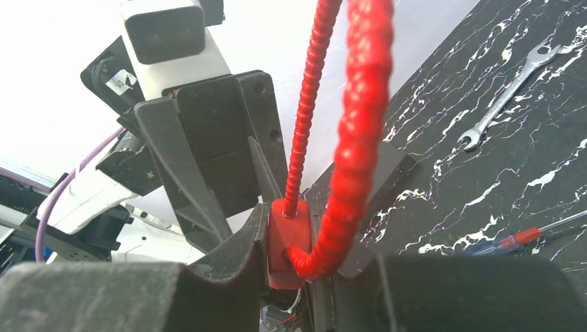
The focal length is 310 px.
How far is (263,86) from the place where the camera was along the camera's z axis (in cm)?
20.0

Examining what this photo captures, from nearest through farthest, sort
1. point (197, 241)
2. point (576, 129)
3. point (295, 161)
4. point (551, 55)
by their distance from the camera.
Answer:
point (295, 161)
point (197, 241)
point (576, 129)
point (551, 55)

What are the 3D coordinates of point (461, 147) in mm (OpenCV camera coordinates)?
(252, -27, 458)

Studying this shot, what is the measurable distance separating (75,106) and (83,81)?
1.698 feet

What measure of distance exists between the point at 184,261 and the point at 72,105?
1.485ft

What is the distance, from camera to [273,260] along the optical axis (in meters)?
0.122

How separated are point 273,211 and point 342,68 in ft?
2.046

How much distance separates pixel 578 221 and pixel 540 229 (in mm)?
32

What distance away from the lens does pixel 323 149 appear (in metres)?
0.797

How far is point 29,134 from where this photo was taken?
68.8 cm

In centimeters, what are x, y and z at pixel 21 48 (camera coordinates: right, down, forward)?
(-52.7, -22.9, 60.3)

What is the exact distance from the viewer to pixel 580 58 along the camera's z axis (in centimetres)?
38.1

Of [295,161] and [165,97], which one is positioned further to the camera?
[165,97]

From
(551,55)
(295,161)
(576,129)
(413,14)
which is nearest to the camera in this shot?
(295,161)

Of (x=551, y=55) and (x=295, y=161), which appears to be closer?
(x=295, y=161)

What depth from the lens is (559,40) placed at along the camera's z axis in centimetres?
41.8

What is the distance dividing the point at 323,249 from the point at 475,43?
625 mm

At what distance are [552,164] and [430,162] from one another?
6.59 inches

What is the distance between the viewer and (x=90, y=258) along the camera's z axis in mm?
444

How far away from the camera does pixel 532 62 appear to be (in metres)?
0.433

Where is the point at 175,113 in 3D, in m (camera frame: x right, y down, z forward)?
(-0.069, -0.030, 0.180)

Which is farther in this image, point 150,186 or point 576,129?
point 576,129

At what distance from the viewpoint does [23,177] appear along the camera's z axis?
691 millimetres
